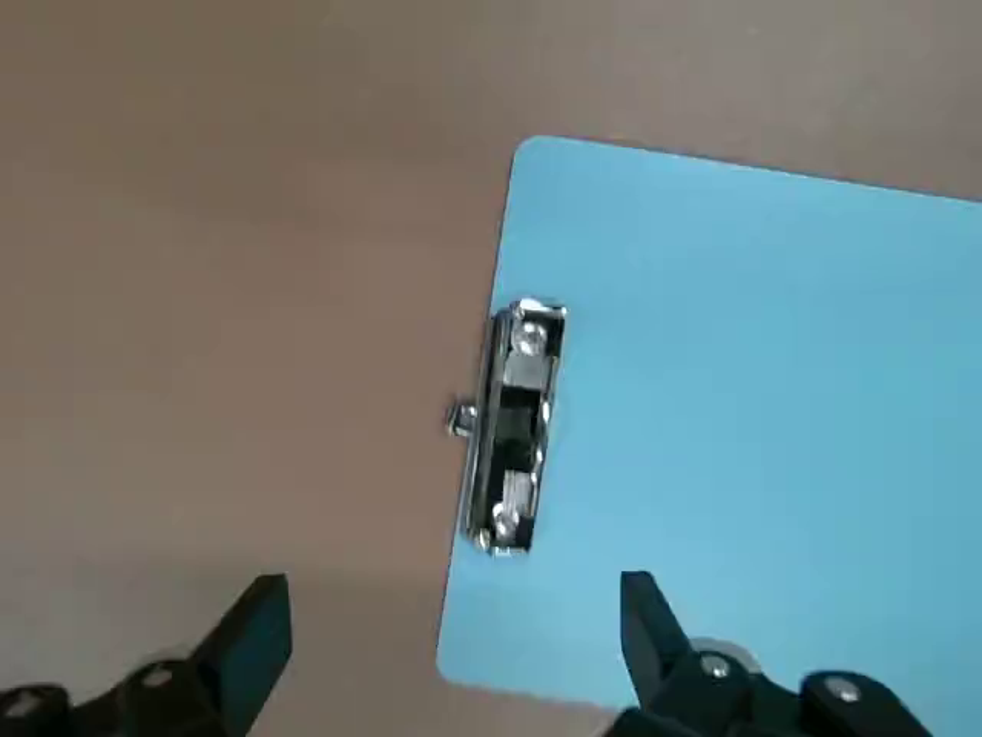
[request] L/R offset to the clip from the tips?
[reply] Right 0.016 m.
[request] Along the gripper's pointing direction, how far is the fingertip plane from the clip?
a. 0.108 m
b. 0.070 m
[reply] b
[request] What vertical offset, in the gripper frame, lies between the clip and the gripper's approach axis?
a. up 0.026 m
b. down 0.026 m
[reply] a
